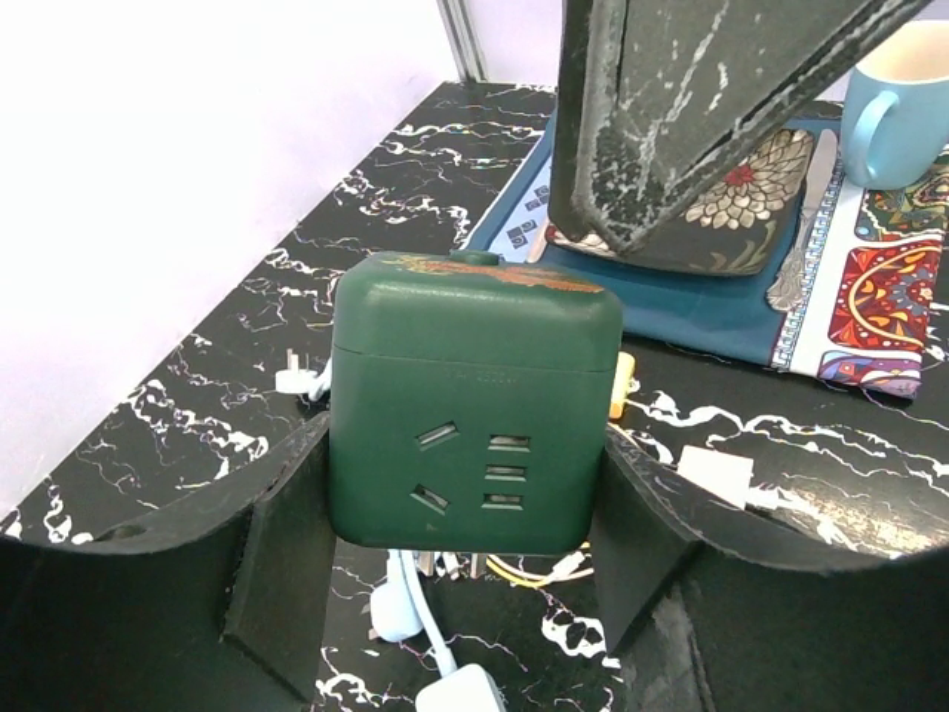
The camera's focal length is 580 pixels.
The cube at (475,401) measures 54 mm across.
Comparing the cube at (475,401) with the blue cup at (905,89), the nearer to the camera is the cube.
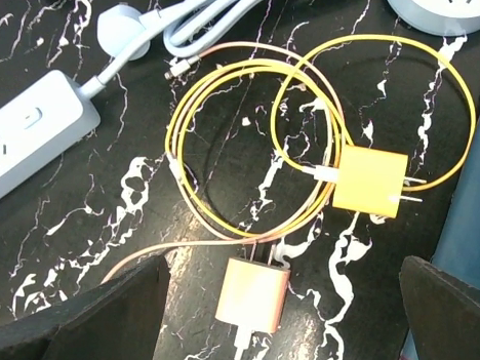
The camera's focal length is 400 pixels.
The pink charger at (251,295) measures 42 mm across.
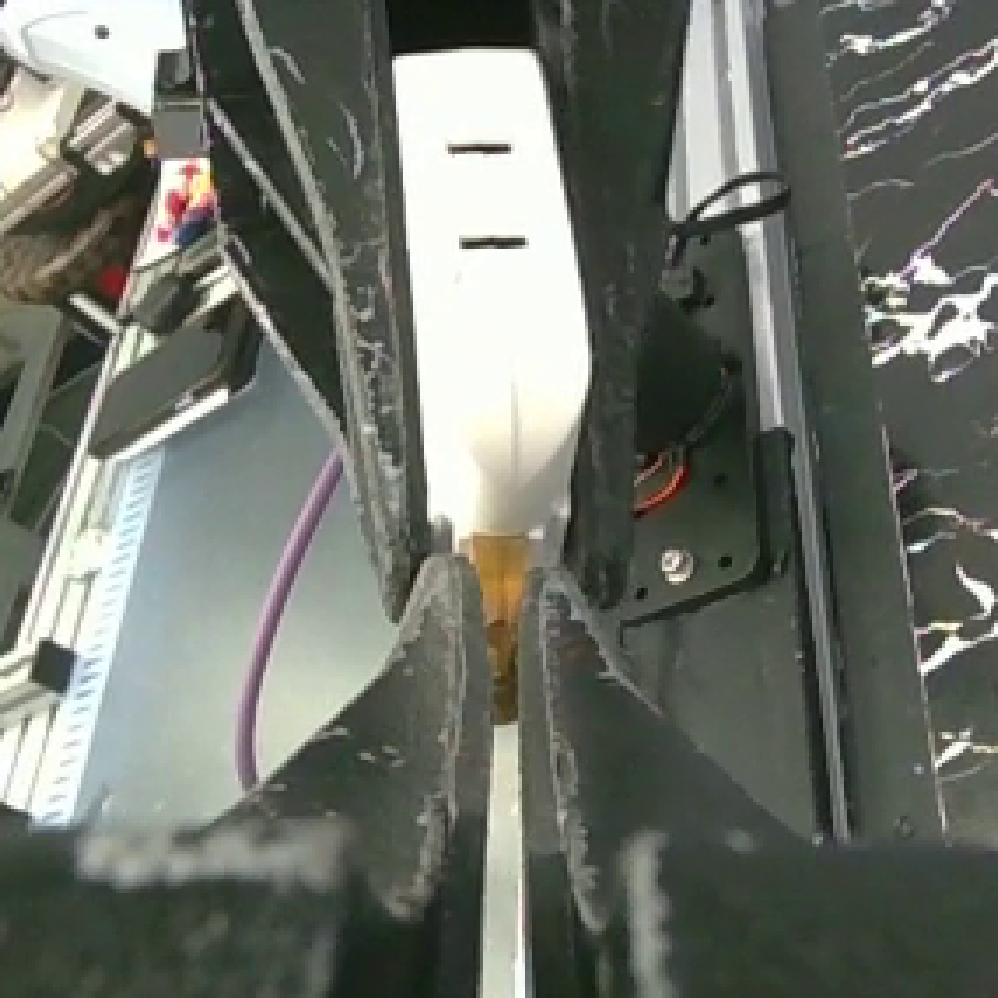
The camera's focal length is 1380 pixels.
The white adapter at (488,306) measures 17 mm across.
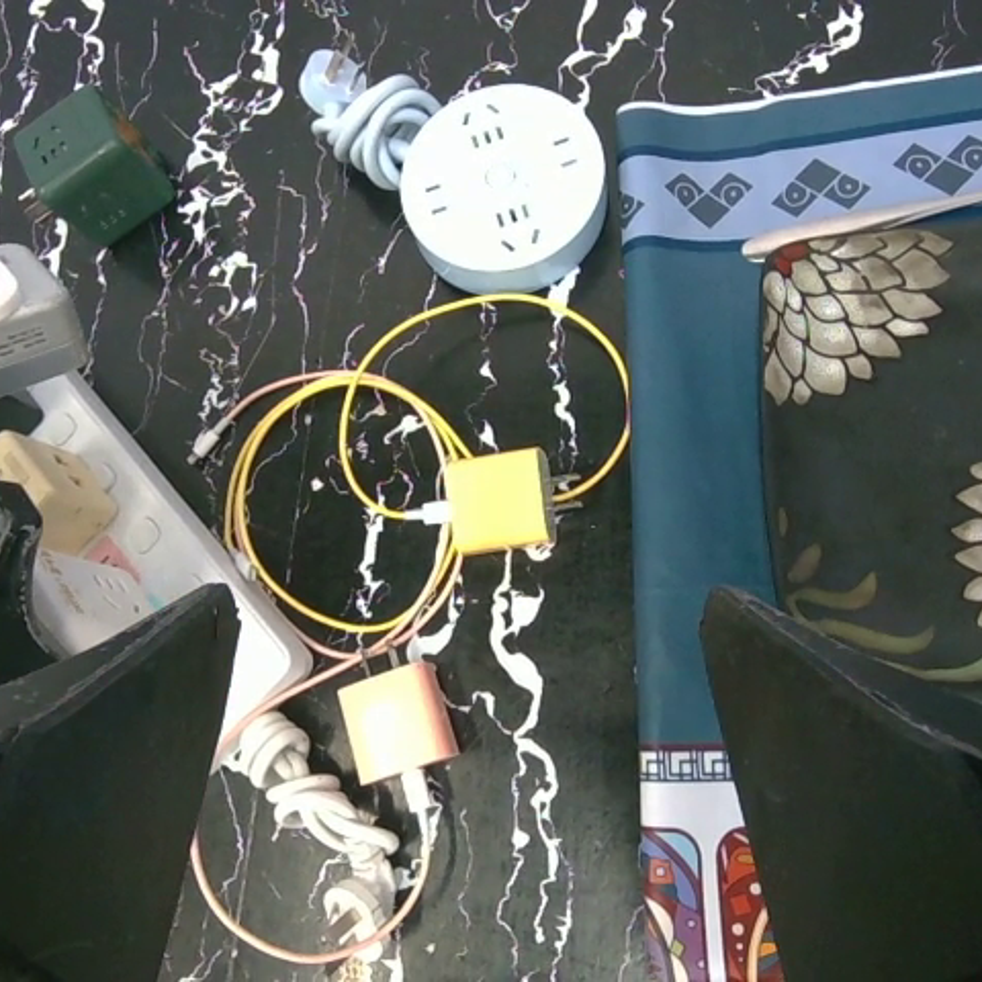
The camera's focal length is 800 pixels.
The green cube at (82,144) measures 63 mm across.
